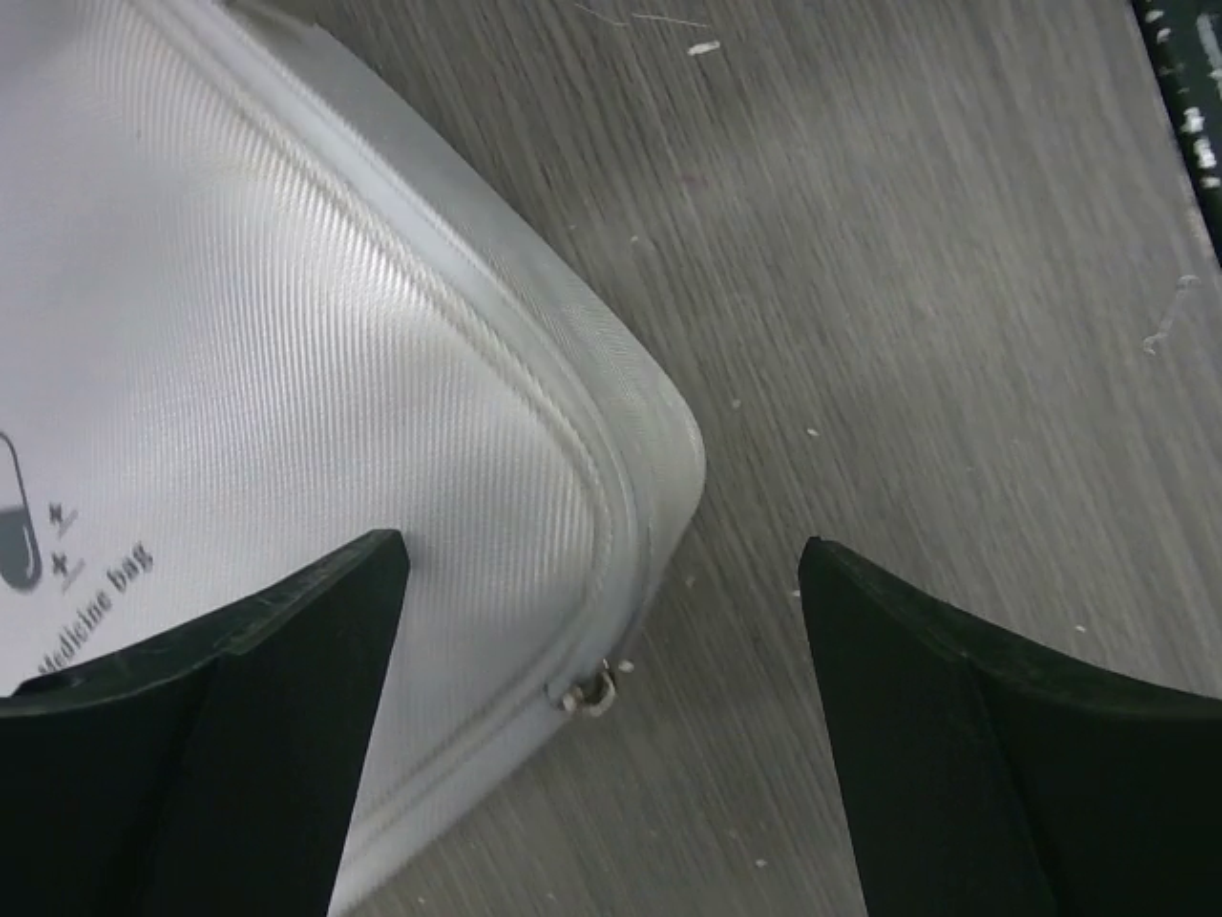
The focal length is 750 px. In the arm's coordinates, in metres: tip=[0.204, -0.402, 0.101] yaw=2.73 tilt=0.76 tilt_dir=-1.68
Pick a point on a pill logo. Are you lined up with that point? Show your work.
Pill logo: pixel (20, 543)
Where the gripper would land if it went straight down: (600, 546)
Gap right in the picture ~ -0.139 m
Gap up in the picture ~ -0.008 m
Picture right, in the arm's axes = (cos(yaw), sin(yaw)) = (cos(2.73), sin(2.73)) = (-0.916, 0.400)
Picture up, in the arm's axes = (-sin(yaw), cos(yaw)) = (-0.400, -0.916)
Move = gap right * picture right + gap up * picture up = -0.139 * (-0.916, 0.400) + (-0.008) * (-0.400, -0.916) = (0.131, -0.048) m
Goal = tip + move = (0.204, -0.402) + (0.131, -0.048) = (0.335, -0.450) m
Distance to move = sqrt(0.131**2 + (-0.048)**2) = 0.140 m
Lined up (within 0.02 m)? 0.140 >= 0.02, so no
